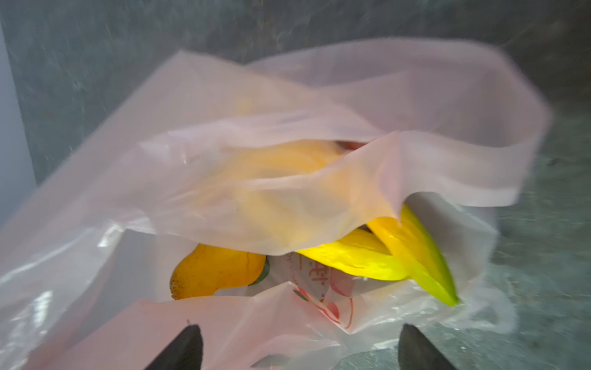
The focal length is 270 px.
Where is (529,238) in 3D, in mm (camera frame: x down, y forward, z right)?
(31, 165, 147)

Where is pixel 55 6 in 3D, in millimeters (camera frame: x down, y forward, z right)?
(-224, 364, -323)

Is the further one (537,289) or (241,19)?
(241,19)

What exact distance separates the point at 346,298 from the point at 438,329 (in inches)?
2.92

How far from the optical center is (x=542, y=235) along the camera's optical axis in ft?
0.529

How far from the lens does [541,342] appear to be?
172 mm

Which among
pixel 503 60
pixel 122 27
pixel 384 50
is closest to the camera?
pixel 503 60

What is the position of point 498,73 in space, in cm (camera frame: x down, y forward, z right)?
(-6.2, 15.7, 12.0)

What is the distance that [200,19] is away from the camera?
0.253 m

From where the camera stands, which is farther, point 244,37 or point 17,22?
point 17,22

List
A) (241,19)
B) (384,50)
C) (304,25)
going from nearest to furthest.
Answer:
(384,50)
(304,25)
(241,19)

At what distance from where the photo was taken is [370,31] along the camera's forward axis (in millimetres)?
186

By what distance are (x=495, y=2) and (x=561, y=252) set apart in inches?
5.67

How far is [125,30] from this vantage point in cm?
30.7

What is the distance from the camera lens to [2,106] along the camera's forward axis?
0.474 m

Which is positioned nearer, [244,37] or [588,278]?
[588,278]

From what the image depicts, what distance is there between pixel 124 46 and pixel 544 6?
14.86 inches

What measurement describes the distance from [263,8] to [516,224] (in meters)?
0.236

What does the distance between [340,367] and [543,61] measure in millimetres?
271

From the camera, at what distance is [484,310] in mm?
185

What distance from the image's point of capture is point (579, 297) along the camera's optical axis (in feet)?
0.520

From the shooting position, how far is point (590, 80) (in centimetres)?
13.9

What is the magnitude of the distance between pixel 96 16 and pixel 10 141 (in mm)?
339
